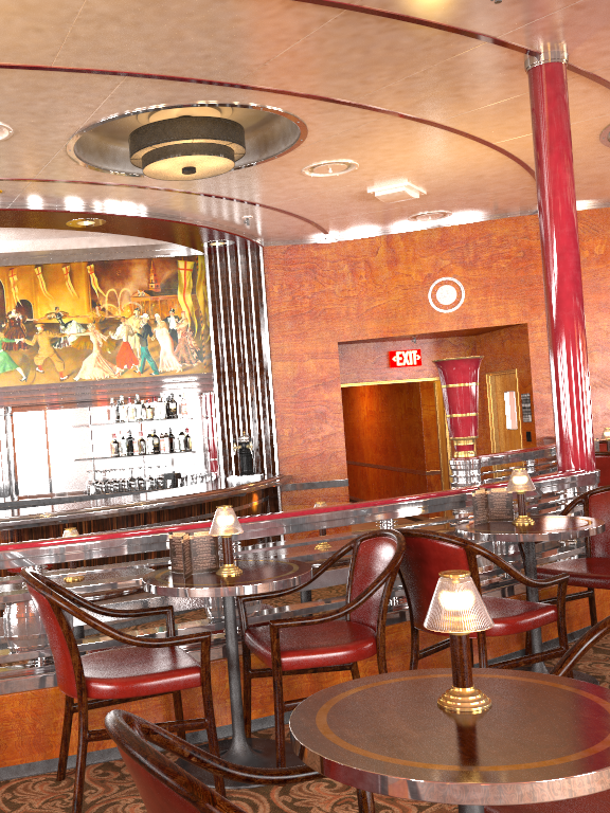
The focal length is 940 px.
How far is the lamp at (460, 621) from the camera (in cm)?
178.7
